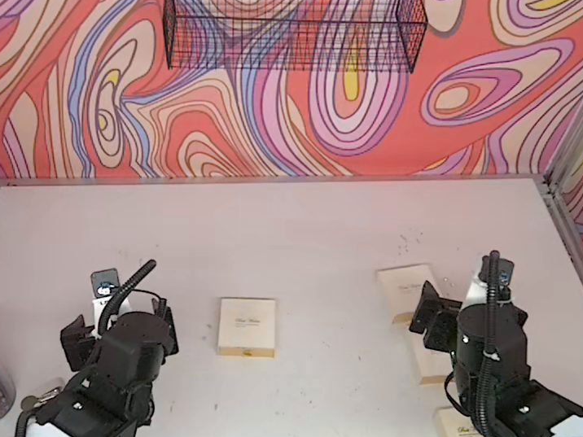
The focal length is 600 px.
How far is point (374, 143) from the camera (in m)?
1.20
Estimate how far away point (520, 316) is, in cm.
76.1
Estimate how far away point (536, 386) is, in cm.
65.3
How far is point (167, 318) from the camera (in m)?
0.77
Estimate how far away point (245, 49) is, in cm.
104.9
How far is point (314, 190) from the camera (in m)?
1.26
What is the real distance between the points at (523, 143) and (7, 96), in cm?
101.0
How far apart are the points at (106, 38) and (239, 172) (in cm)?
38.4
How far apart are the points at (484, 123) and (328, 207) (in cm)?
34.4
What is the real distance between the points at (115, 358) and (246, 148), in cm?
69.0
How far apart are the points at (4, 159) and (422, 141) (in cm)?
84.6
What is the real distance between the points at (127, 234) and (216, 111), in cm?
29.0
